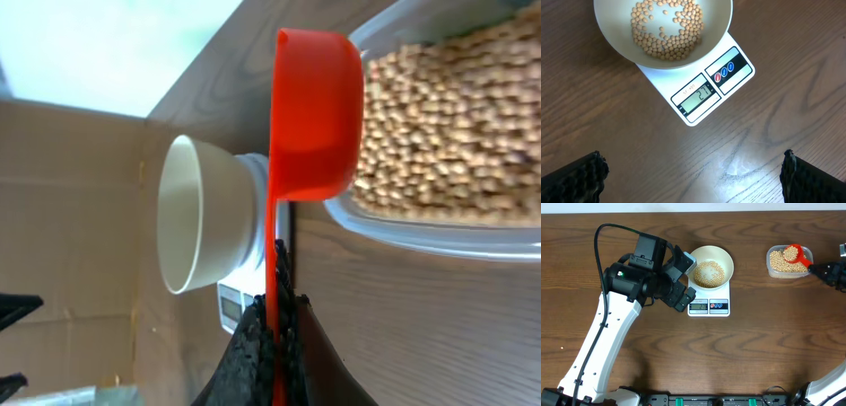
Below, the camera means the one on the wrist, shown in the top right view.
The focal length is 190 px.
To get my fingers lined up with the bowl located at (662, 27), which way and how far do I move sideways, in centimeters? 5.0 centimeters to the left
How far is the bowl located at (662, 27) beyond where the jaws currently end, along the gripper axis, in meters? 0.231 meters
